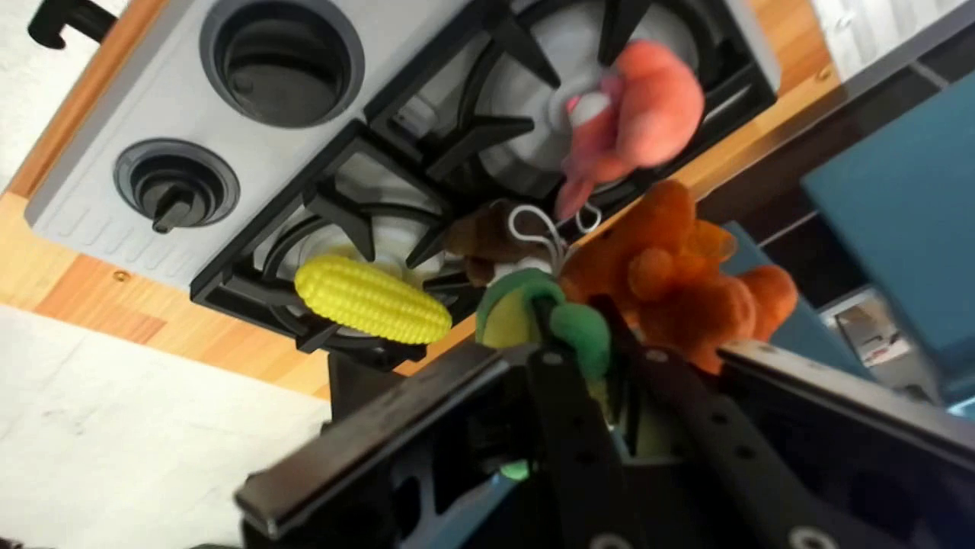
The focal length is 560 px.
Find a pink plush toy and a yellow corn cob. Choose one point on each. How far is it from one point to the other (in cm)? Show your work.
Pink plush toy: at (659, 107), depth ≈ 20.6 cm
Yellow corn cob: at (374, 300), depth ≈ 28.5 cm
Offset across the image ≈ 14.2 cm
Depth offset = 28.5 − 20.6 = 7.9 cm
Distance = √(offset across the image² + depth offset²) = √(14.2² + 7.9²) = 16.2 cm
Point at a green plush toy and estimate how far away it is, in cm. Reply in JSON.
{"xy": [581, 329], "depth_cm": 14.0}
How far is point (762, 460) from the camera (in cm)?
8.5
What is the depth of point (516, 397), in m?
0.124
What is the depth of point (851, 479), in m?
0.108
